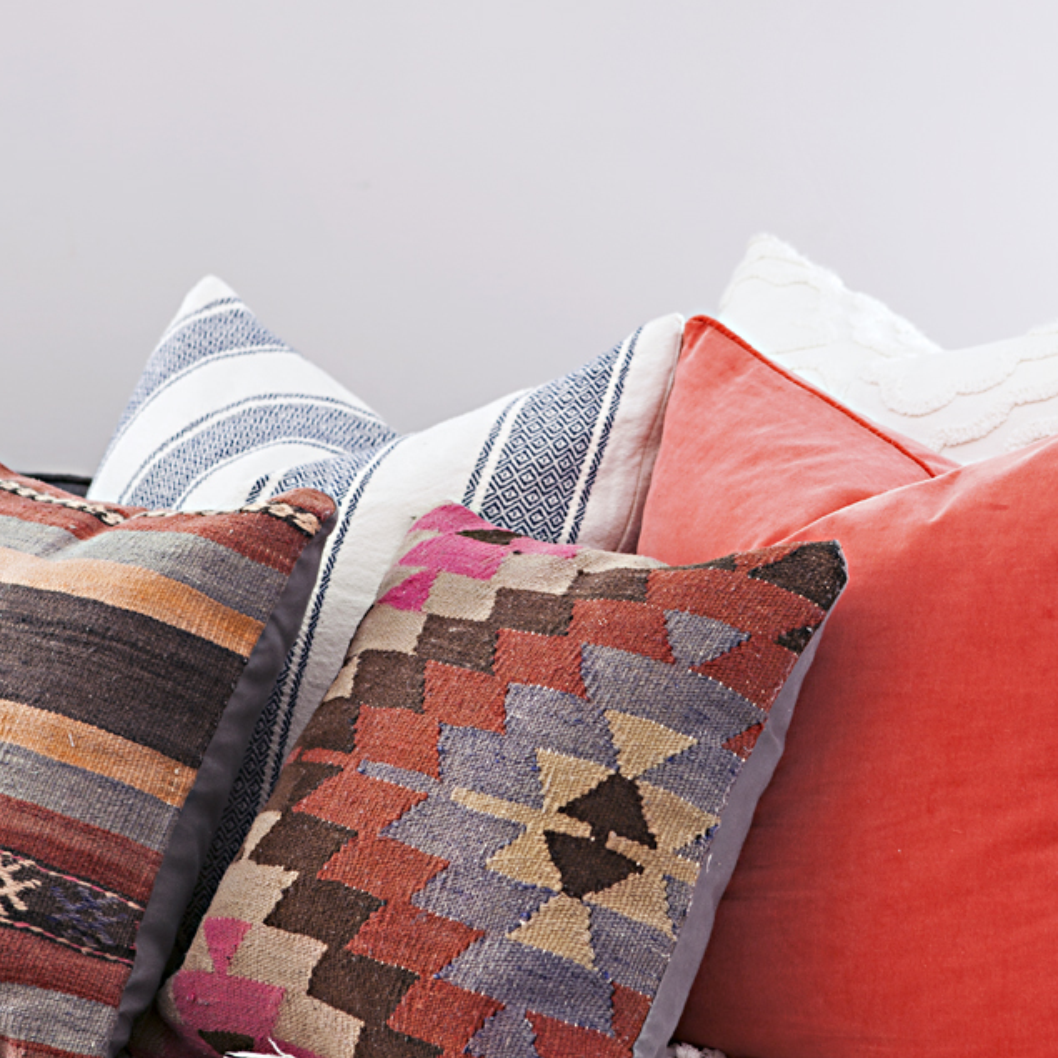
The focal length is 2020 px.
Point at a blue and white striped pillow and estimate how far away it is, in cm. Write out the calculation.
Location: (370, 474)
Endpoints: (97, 499), (657, 427)
Size in the image = sqrt((657 - 97)^2 + (499 - 427)^2) = 565 px
Physical size ≈ 47.5 cm
Depth = focal length * physical size / size in the image = 2020 * 47.5 / 565 = 169.8 cm
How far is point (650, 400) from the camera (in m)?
1.68
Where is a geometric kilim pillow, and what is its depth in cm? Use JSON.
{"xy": [512, 837], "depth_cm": 134.2}
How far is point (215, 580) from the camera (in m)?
1.50
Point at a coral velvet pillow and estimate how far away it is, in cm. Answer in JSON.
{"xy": [992, 737], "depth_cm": 133.2}
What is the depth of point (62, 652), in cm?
147.5
